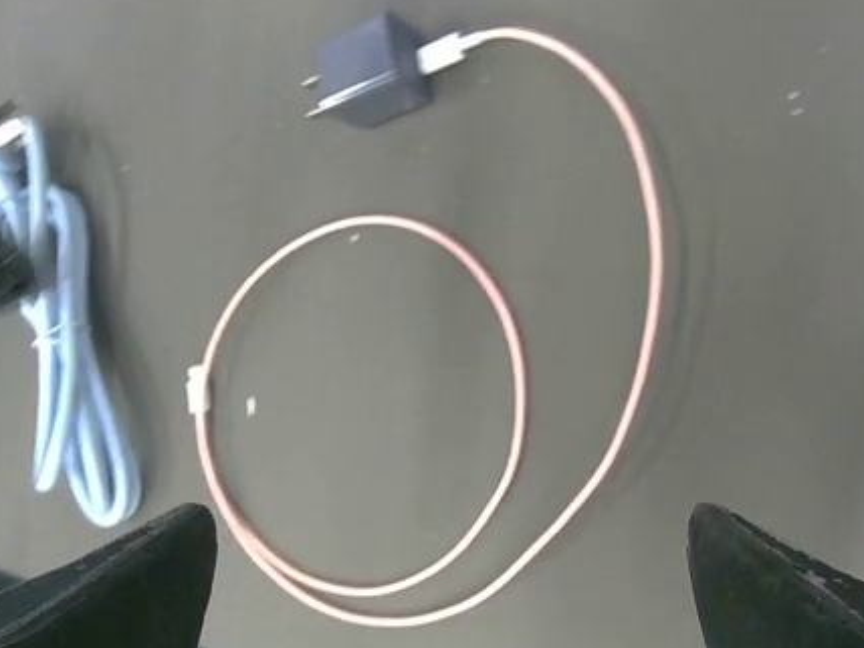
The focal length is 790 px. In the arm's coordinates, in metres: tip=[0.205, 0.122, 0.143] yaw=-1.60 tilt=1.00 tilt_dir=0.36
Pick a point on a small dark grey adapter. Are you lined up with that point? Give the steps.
Small dark grey adapter: at (370, 75)
Spot straight below the gripper: (654, 480)
Gap right in the image ≈ -0.097 m
Gap up in the image ≈ 0.146 m
Image right, in the arm's axes = (cos(yaw), sin(yaw)) = (cos(-1.60), sin(-1.60)) = (-0.029, -1.000)
Image up, in the arm's axes = (-sin(yaw), cos(yaw)) = (1.000, -0.029)
Move = gap right · image right + gap up · image up = -0.097 · (-0.029, -1.000) + 0.146 · (1.000, -0.029) = (0.149, 0.093) m
Goal = tip + move = (0.205, 0.122) + (0.149, 0.093) = (0.354, 0.215) m
Distance to move = √(0.149² + 0.093²) = 0.176 m
Lined up (within 0.02 m)? 0.176 ≥ 0.02, so no
